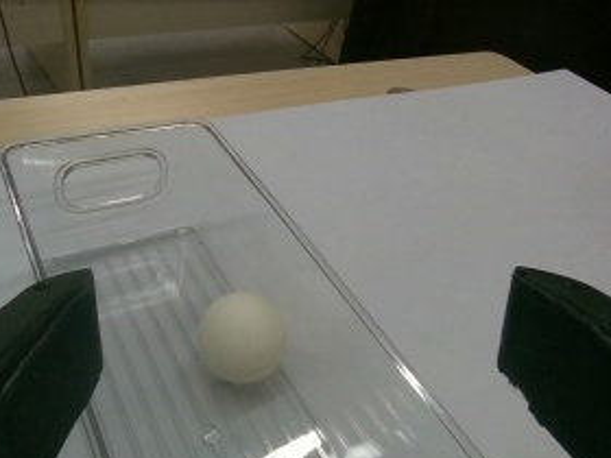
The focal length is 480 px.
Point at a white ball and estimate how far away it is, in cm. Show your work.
Pixel: (241, 330)
Edge pixels: (242, 293), (242, 382)
Apparent size = 382 - 293 = 89 px
Real size ≈ 3.8 cm
Depth = focal length · real size / apparent size = 480 · 3.8 / 89 = 20.5 cm
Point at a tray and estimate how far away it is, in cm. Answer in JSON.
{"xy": [326, 443], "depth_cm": 21.1}
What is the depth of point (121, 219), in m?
0.262
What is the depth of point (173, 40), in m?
1.674
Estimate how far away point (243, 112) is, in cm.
43.1
